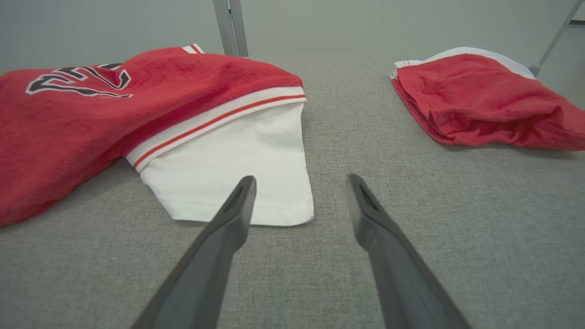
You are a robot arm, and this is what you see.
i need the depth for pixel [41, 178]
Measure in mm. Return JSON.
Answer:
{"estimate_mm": 151}
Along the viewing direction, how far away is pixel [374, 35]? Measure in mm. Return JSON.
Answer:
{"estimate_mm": 678}
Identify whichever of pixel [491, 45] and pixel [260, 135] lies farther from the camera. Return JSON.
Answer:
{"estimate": "pixel [491, 45]"}
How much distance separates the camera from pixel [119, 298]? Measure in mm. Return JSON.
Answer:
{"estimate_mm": 135}
